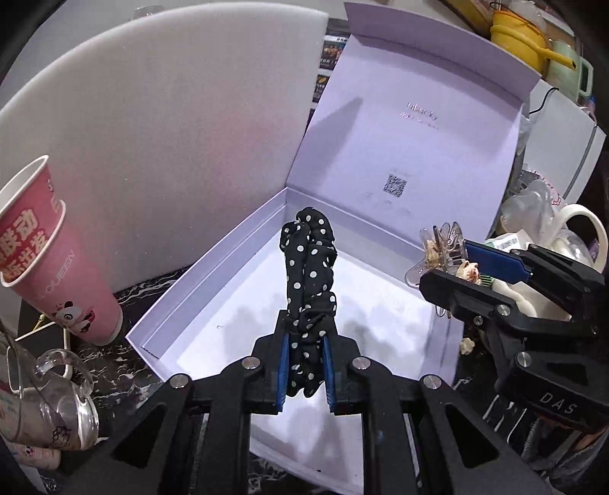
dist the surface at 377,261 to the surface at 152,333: 23.3 centimetres.
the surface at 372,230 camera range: 23.2 centimetres.
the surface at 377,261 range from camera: 25.2 centimetres.
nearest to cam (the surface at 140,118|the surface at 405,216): The surface at 140,118.
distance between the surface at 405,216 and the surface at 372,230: 3.8 centimetres.
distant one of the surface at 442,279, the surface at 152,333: The surface at 152,333.
